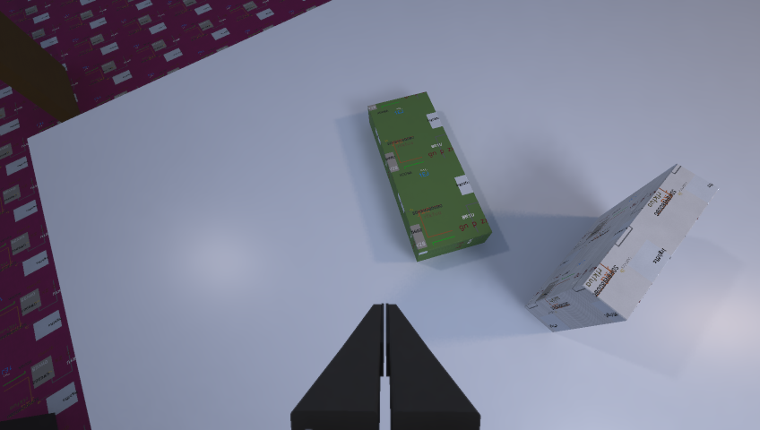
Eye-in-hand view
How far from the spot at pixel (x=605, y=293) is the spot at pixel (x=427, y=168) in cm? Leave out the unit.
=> 25
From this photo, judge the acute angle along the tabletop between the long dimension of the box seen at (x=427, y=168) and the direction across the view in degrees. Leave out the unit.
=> 74
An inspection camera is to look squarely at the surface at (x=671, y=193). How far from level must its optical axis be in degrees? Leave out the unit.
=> 90
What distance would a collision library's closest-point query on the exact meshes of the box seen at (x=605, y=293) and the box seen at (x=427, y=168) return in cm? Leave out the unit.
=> 9
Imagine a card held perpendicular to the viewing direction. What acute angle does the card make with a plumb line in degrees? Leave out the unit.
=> 65
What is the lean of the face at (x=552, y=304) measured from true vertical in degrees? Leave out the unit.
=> 0
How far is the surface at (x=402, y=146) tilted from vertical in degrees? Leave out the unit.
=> 90
